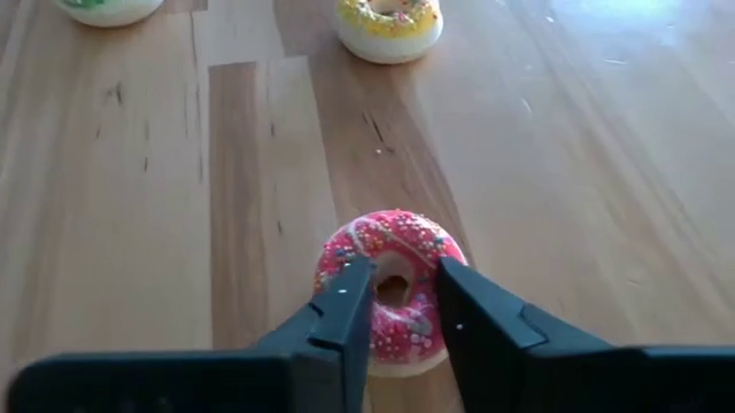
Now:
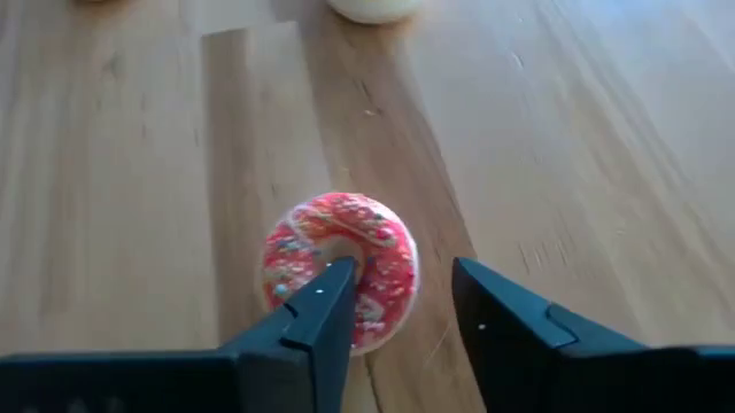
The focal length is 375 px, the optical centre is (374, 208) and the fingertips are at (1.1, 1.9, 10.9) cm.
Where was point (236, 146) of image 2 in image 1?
[237, 179]
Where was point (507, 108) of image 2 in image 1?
[517, 153]
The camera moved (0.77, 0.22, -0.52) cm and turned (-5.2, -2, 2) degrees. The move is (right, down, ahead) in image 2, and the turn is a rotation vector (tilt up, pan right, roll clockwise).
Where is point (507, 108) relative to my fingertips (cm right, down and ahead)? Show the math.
Same point in image 1: (517, 153)
Lens distortion: small
With the camera's turn undone = (517, 153) rotated by (5.2, 2, -2) degrees = (532, 111)
Disparity in x = 532 - 507 = 25 px
Pixels from centre = 532 - 374 = 158 px
Depth = (focal length · move right - pixels from centre · move ahead) / disparity = (375 · 0.77 - 158 · (-0.52)) / 25 = (288.75 - (-82.16)) / 25 = 370.91 / 25 = 14.8 cm
Right of the camera = (x - centre x) · depth / focal length = (507 - 374) · 14.8 / 375 = 5.2 cm
Down from the camera = (y - centre y) · depth / focal length = (108 - 208) · 14.8 / 375 = -3.9 cm
Offset = (right, down, depth) - fingertips = (5.2, -3.9, 14.8) - (1.1, 1.9, 10.9) = (4.1, -5.8, 3.9) cm
Would the fingertips close on that exact spot? no
